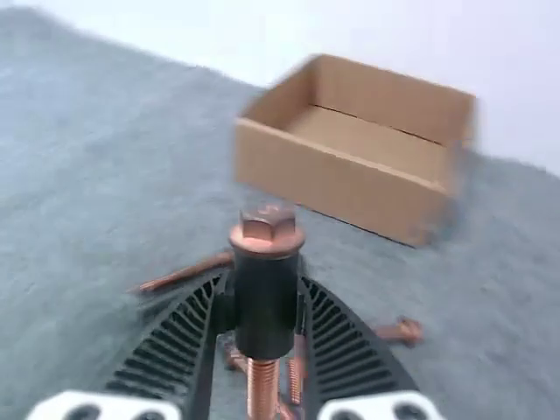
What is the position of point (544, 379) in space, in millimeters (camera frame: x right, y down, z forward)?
(174, 115, 267)

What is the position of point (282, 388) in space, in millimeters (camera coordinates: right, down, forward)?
(-4, 111, 247)

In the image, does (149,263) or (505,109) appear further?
(505,109)

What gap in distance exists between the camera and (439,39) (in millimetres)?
433

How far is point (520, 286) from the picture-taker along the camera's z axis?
32.4 cm

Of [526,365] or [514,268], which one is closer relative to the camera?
[526,365]

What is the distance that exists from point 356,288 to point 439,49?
295 millimetres

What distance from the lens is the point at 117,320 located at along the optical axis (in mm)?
269

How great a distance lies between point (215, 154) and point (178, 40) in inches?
9.95

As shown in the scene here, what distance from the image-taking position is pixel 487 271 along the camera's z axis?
332mm

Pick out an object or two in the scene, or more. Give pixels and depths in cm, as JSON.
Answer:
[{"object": "black cylindrical sleeve", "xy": [263, 308], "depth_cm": 11.8}, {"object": "open brown cardboard box", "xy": [341, 187], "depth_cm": 33.5}, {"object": "copper hex-head bolt", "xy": [264, 229], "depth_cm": 11.1}]

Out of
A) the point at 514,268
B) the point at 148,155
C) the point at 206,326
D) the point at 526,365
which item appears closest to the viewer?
the point at 206,326

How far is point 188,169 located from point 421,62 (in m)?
0.289

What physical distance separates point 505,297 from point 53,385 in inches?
12.74

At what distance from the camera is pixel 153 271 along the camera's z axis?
0.299 metres

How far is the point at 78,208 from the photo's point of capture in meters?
0.337

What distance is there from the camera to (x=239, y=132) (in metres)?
0.346

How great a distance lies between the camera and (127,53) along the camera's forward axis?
55.4cm
